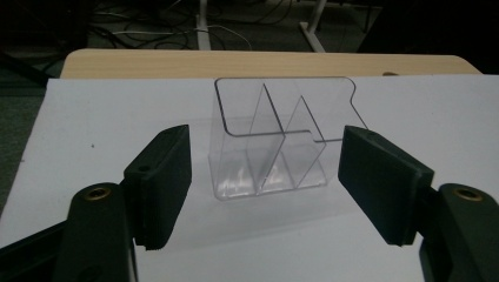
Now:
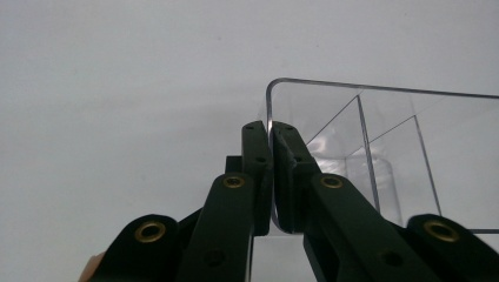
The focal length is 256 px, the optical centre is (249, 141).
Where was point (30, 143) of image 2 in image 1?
[215, 209]
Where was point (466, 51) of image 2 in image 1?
[480, 136]
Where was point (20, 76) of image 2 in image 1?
[198, 161]
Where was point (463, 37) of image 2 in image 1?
[474, 127]
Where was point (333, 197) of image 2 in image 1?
on the gripper
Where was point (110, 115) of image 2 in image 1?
[264, 187]
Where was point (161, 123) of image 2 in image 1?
[300, 192]
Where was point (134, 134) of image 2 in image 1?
[284, 201]
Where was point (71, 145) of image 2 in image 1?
[243, 209]
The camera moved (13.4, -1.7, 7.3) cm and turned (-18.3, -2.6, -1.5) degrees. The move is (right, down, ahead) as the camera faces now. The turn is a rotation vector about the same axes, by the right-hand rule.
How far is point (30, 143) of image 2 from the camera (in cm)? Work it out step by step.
In image 1: (215, 209)
Lens distortion: small
With the camera's turn undone = (215, 209) rotated by (18.3, 2.6, 1.5) degrees = (227, 125)
Shift in x = 227 - 30 = 197 px
Pixels from centre = 227 - 249 = -22 px
Depth = (focal length × move right - pixels from centre × move ahead) / shift = (256 × 13.4 - (-22) × 7.3) / 197 = (3430.4 - (-160.6)) / 197 = 3591 / 197 = 18.2 cm
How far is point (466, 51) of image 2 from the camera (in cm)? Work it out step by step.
In image 1: (480, 136)
Lens distortion: small
With the camera's turn undone = (480, 136) rotated by (18.3, 2.6, 1.5) degrees = (518, 56)
Shift in x = 518 - 466 = 52 px
Pixels from centre = 518 - 249 = 269 px
Depth = (focal length × move right - pixels from centre × move ahead) / shift = (256 × 13.4 - 269 × 7.3) / 52 = (3430.4 - 1963.7) / 52 = 1466.7 / 52 = 28.2 cm
